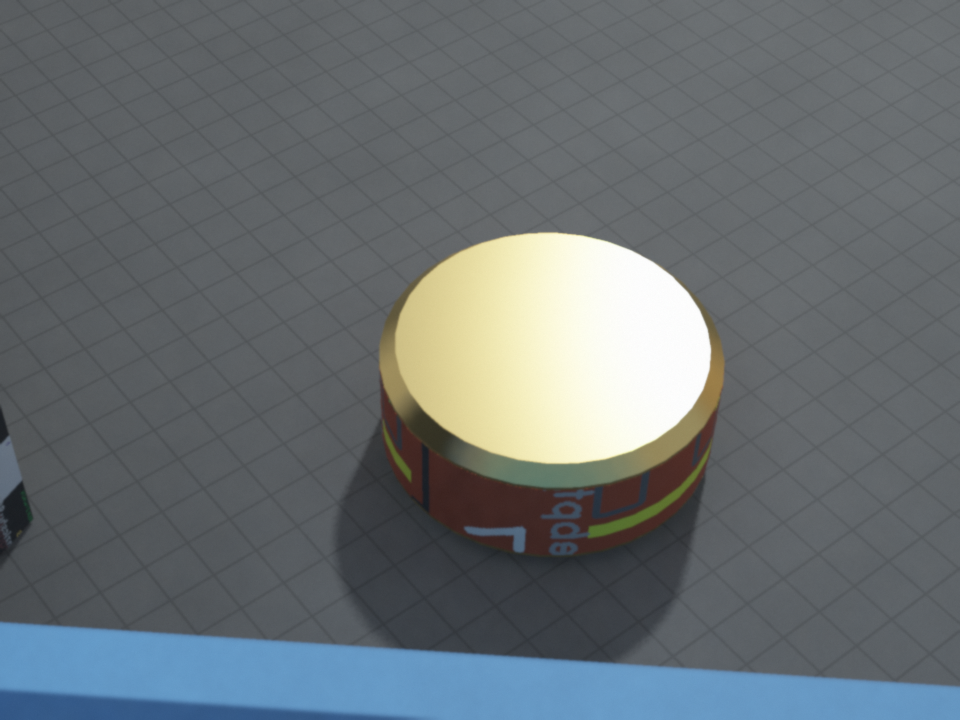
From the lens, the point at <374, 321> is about 46.6 cm away.
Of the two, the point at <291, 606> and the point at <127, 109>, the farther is the point at <127, 109>.
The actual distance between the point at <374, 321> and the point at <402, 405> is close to 6.8 cm.
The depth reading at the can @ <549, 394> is 40.2 cm.
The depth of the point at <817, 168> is 51.3 cm.
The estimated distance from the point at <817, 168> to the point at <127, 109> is 21.3 cm.
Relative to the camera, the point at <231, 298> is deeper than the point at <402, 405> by 6.9 cm.
